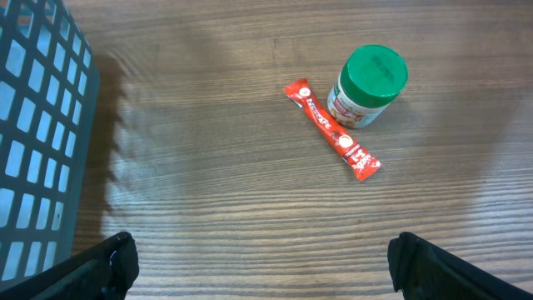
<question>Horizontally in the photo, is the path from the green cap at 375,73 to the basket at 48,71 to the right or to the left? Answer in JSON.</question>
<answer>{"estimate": "left"}</answer>
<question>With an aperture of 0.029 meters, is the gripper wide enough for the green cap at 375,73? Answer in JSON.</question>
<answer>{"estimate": false}</answer>
